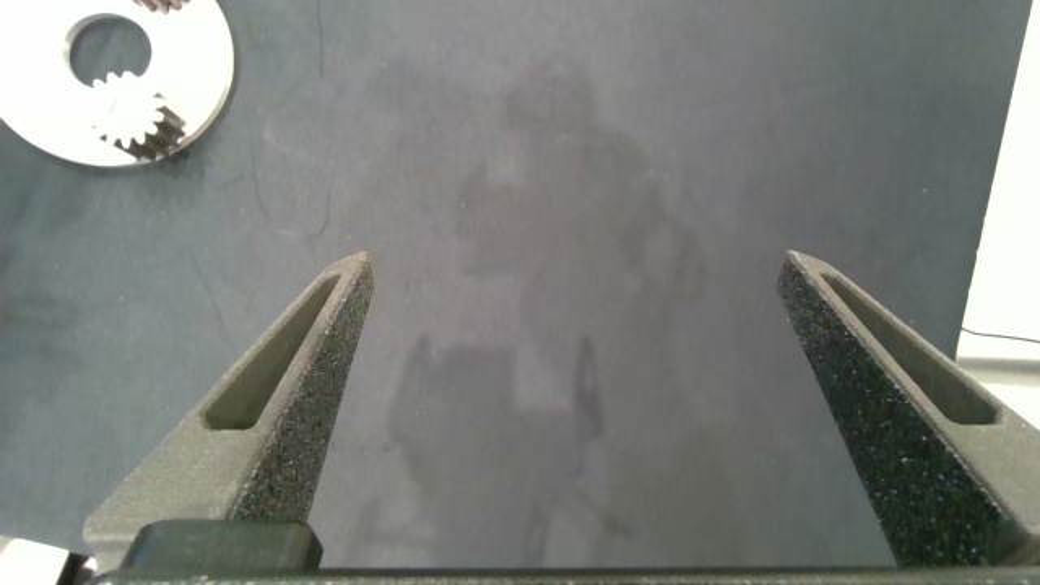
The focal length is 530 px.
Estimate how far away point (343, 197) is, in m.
0.334
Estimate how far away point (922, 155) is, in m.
0.385
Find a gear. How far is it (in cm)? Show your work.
Location: (138, 124)
Edge pixels: (112, 145), (152, 92)
Size in pixels = √((152 - 112)² + (145 - 92)²) = 66 px
Actual size ≈ 3.7 cm
Depth = focal length × actual size / size in pixels = 530 × 3.7 / 66 = 29.7 cm
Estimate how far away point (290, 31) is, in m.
0.337
